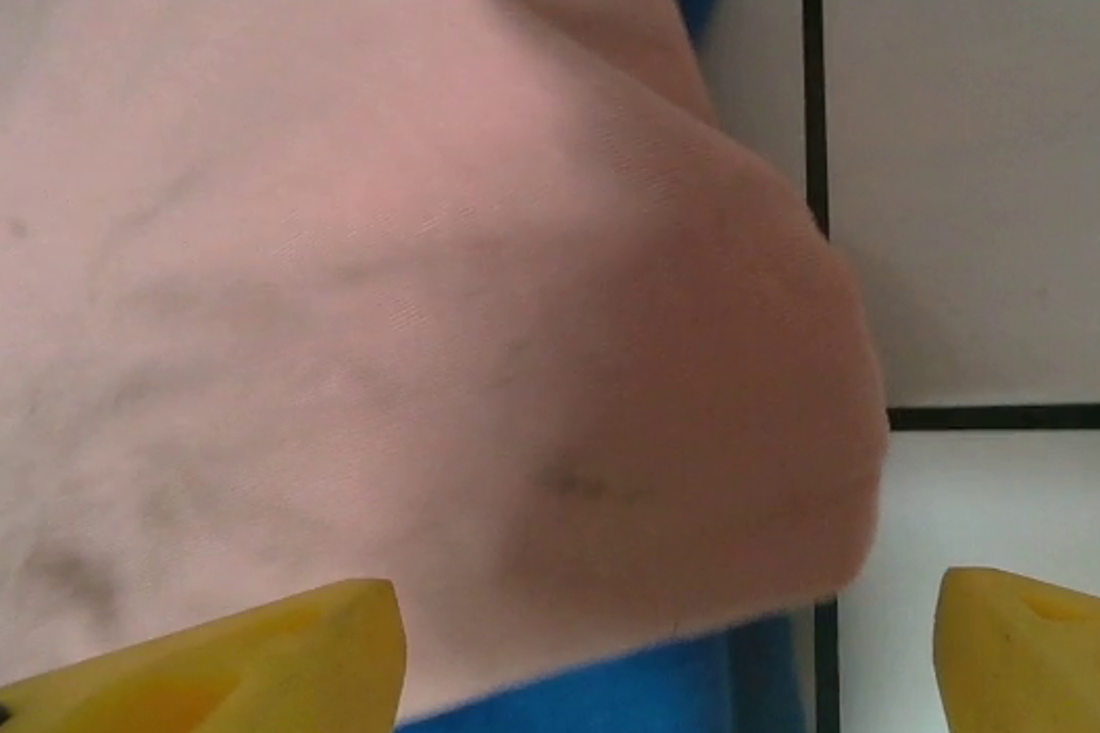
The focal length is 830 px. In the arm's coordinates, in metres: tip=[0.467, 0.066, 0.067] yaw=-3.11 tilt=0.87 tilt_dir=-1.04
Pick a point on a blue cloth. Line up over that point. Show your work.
Blue cloth: pixel (682, 723)
Where the gripper would land: (710, 610)
Offset right in the picture ≈ -0.013 m
Offset up in the picture ≈ -0.017 m
Picture right, in the arm's axes = (cos(yaw), sin(yaw)) = (cos(-3.11), sin(-3.11)) = (-1.000, -0.032)
Picture up, in the arm's axes = (-sin(yaw), cos(yaw)) = (0.032, -1.000)
Move = offset right · picture right + offset up · picture up = -0.013 · (-1.000, -0.032) + (-0.017) · (0.032, -1.000) = (0.012, 0.017) m
Target = tip + move = (0.467, 0.066) + (0.012, 0.017) = (0.479, 0.083) m
Length of the move = √(0.012² + 0.017²) = 0.021 m
Lined up to begin with (within 0.02 m)? 0.021 ≥ 0.02, so no
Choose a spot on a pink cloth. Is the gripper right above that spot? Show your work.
Pink cloth: pixel (390, 269)
Where the gripper would land: (710, 610)
Offset right in the picture ≈ -0.041 m
Offset up in the picture ≈ 0.047 m
Picture right, in the arm's axes = (cos(yaw), sin(yaw)) = (cos(-3.11), sin(-3.11)) = (-1.000, -0.032)
Picture up, in the arm's axes = (-sin(yaw), cos(yaw)) = (0.032, -1.000)
Move = offset right · picture right + offset up · picture up = -0.041 · (-1.000, -0.032) + 0.047 · (0.032, -1.000) = (0.043, -0.046) m
Target = tip + move = (0.467, 0.066) + (0.043, -0.046) = (0.510, 0.020) m
Length of the move = √(0.043² + (-0.046)²) = 0.063 m
Lined up (within 0.02 m)? 0.063 ≥ 0.02, so no
